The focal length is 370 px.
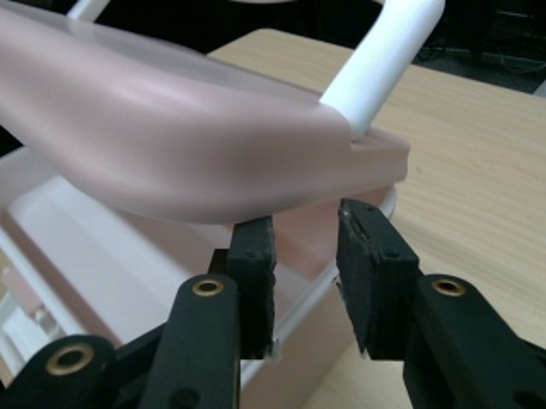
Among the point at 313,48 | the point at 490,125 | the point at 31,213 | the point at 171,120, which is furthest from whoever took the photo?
the point at 313,48

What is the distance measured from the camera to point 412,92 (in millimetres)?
492

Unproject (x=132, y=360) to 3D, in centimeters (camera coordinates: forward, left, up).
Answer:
(6.2, 2.4, -2.6)

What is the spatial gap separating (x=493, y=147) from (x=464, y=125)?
1.84 inches

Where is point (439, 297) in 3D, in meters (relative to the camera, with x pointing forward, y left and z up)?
(0.065, -0.029, -0.016)

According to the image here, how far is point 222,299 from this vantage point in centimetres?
6.5

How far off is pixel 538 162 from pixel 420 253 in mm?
181

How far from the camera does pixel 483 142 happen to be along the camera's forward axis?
1.335ft

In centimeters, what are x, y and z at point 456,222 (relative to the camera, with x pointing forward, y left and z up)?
(33.3, -16.5, -1.6)

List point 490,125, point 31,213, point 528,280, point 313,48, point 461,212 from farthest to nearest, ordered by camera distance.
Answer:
1. point 313,48
2. point 490,125
3. point 461,212
4. point 528,280
5. point 31,213

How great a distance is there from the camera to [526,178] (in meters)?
0.36

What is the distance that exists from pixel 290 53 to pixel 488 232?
1.394ft

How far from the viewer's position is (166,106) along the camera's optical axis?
7.7 centimetres

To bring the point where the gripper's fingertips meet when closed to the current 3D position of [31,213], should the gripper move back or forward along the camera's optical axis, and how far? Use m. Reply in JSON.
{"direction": "forward", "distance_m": 0.147}

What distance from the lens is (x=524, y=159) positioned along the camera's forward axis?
382 millimetres

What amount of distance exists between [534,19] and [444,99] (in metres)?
1.80

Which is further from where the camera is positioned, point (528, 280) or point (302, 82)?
point (302, 82)

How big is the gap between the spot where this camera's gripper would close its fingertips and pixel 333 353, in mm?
157

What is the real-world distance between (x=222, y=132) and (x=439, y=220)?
307mm

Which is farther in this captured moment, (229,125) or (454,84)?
(454,84)

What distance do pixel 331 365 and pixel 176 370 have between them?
22.4 centimetres

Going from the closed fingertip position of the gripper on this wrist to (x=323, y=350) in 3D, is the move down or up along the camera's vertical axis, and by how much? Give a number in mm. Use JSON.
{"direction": "down", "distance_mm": 76}

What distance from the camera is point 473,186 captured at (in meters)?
0.36

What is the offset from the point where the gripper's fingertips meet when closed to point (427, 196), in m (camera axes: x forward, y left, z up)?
(0.246, -0.141, 0.014)

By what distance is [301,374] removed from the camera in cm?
19.8

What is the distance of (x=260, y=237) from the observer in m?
0.08

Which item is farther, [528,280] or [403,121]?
[403,121]
